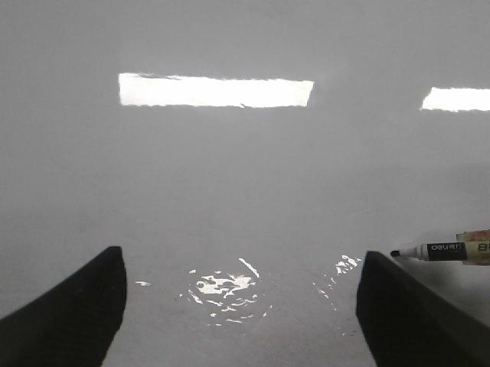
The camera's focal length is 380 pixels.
What's the approach distance from the fingertips to the marker, in m? Just the number.
0.129
how far is the marker off the gripper centerline, left or right, in m? Just the number. Use signs: + is right.
0.161
